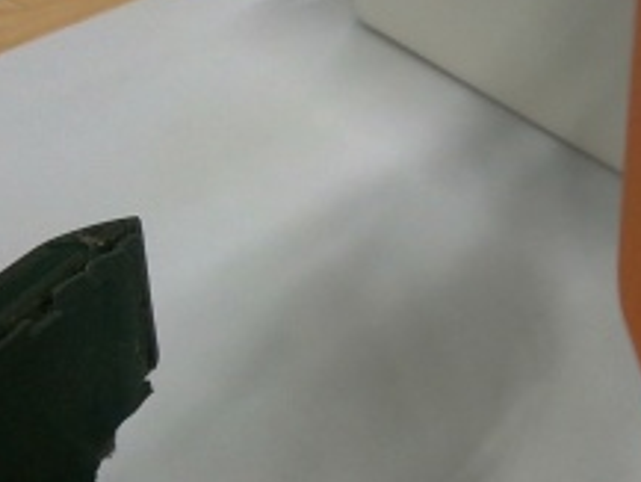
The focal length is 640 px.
Question: I want the one farther from the camera, pixel (615,1) or pixel (361,63).
Answer: pixel (361,63)

Question: Pick the nearer of pixel (116,288) and pixel (169,107).
Answer: pixel (116,288)

Question: How much more distant than pixel (456,329) is pixel (506,25)?
Answer: 44mm

Question: What's the depth of pixel (104,36) in this frame?
Answer: 383mm

Question: If you measured straight from pixel (169,107) to pixel (104,36) with a ruler, what would you get?
Answer: 80mm

